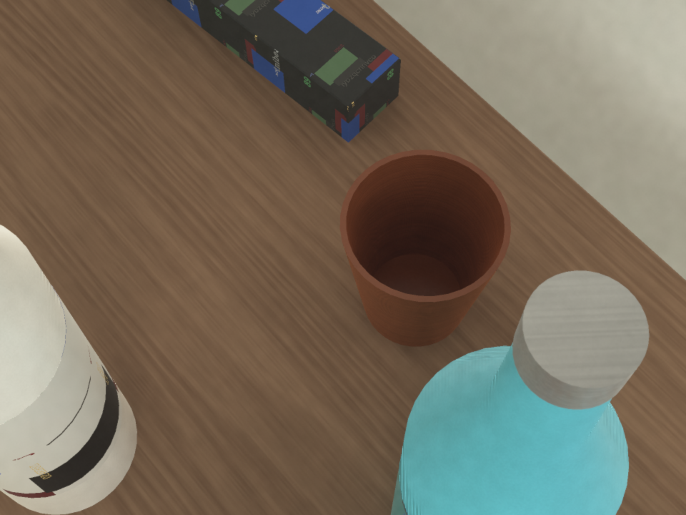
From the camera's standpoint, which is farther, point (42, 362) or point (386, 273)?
point (386, 273)

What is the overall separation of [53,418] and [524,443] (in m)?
0.21

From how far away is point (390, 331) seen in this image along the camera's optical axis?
21.47 inches

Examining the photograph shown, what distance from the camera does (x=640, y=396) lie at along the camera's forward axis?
551 mm

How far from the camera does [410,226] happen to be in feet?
1.84

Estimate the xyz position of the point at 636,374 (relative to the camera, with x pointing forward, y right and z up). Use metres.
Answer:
(0.556, 0.158, -0.063)

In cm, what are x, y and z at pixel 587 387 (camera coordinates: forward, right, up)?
(24.0, 5.7, -3.0)

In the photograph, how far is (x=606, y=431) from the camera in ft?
1.04

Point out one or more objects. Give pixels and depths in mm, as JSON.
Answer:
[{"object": "cup", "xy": [423, 242], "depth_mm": 572}]

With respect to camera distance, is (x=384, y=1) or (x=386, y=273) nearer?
(x=386, y=273)

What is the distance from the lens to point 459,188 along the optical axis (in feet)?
1.71

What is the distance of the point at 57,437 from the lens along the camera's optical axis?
1.426ft

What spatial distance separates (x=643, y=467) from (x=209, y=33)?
0.37 m

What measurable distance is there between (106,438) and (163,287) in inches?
4.59

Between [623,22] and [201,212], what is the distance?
0.32 meters

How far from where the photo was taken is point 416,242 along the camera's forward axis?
57.3cm

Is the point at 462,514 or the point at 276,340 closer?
the point at 462,514

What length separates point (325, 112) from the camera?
0.61m
